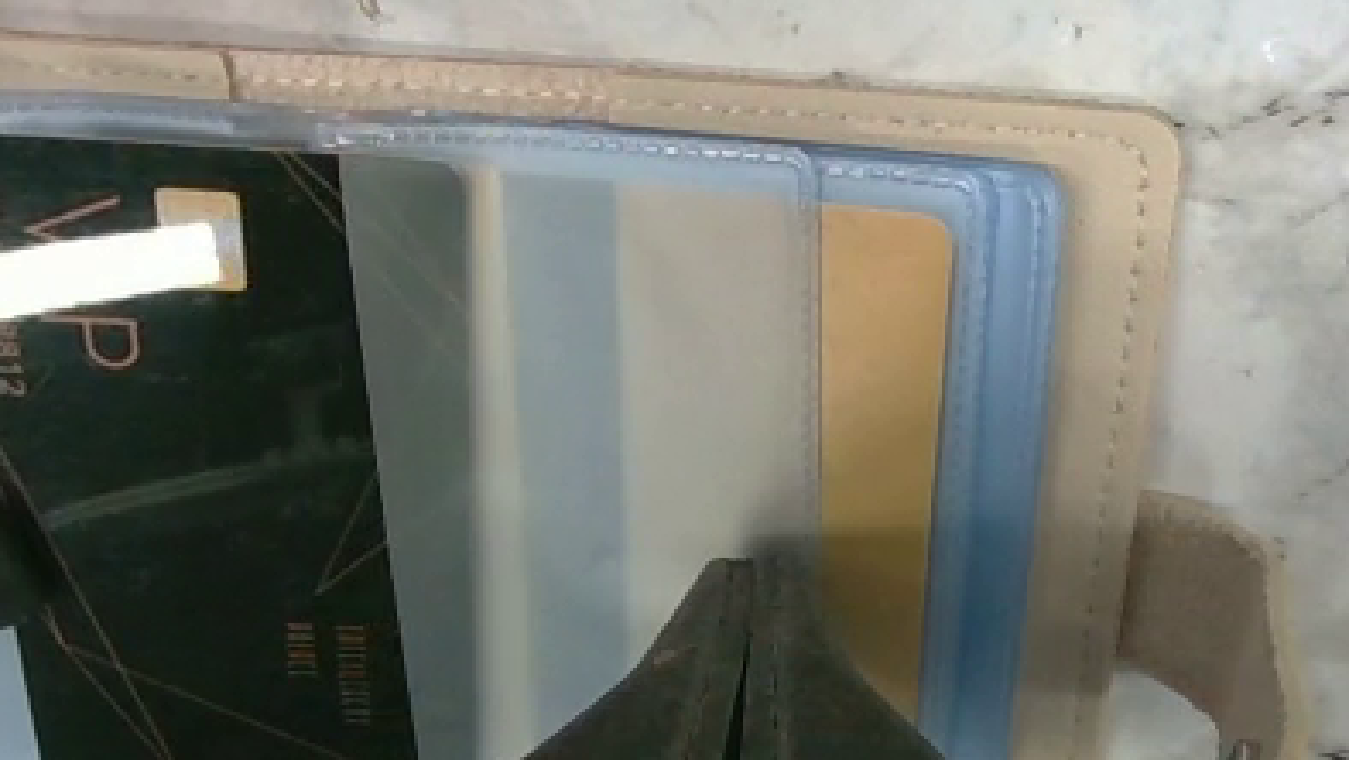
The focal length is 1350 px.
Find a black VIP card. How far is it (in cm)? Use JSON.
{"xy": [179, 429], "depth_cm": 15.0}
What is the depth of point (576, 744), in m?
0.093
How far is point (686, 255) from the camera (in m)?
0.137
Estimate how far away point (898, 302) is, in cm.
13.5
